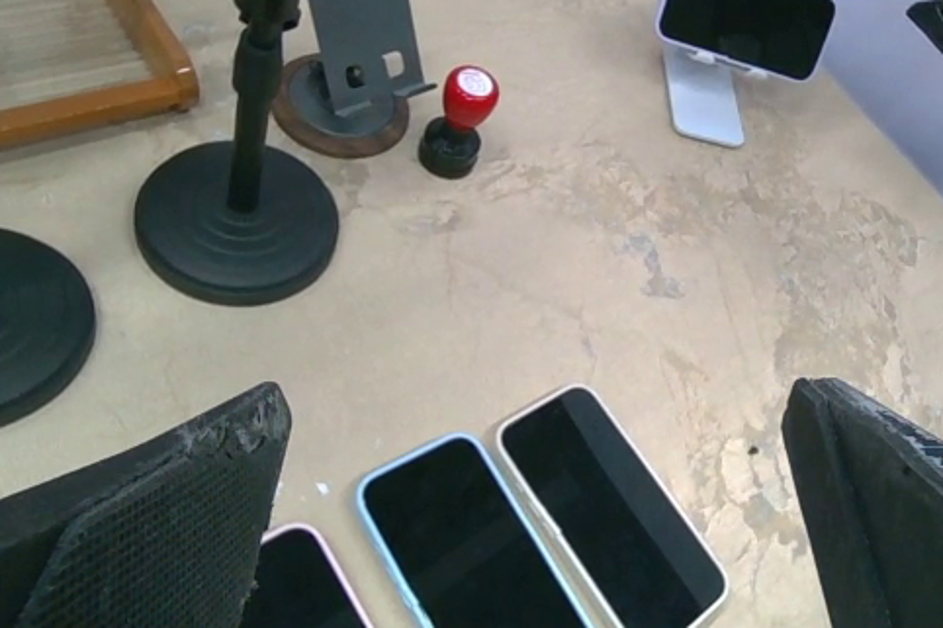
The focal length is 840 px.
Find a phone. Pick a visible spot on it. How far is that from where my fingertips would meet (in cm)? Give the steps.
Where the fingertips would meet: at (553, 399), depth ≈ 14.8 cm
Phone: at (478, 580), depth ≈ 42.4 cm
Forward = object depth − fingertip depth = 42.4 − 14.8 = 27.6 cm
Right of the fingertips ≈ -5.2 cm
Down from the fingertips ≈ 13.8 cm
Total distance = √(forward² + right² + down²) = √(27.6² + (-5.2)² + 13.8²) = 31.3 cm
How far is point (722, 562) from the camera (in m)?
0.494
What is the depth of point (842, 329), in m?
0.642
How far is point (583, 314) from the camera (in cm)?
55.9
